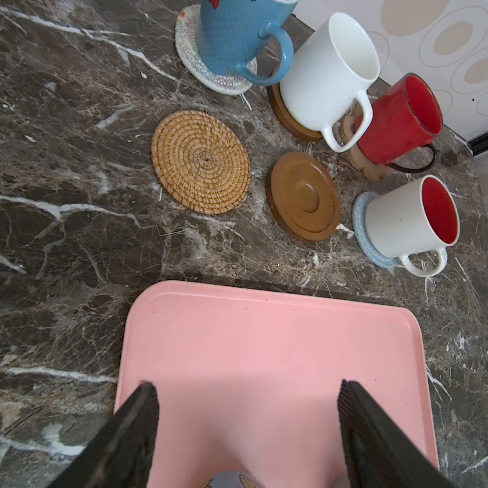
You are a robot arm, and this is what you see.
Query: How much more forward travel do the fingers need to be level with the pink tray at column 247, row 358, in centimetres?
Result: 12.4 centimetres
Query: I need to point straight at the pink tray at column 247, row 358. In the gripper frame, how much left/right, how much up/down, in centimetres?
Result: 0.2 centimetres right and 11.8 centimetres down
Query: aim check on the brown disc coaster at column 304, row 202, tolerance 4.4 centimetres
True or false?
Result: false
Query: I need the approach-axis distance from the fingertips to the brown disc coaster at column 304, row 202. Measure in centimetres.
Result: 26.1 centimetres
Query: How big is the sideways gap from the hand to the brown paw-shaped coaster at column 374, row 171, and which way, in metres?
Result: 0.206 metres right
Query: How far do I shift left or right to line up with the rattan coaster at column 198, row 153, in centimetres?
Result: 4.7 centimetres left
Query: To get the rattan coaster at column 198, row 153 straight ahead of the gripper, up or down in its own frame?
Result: up
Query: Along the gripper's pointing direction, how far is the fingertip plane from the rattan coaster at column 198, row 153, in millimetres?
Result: 229 millimetres
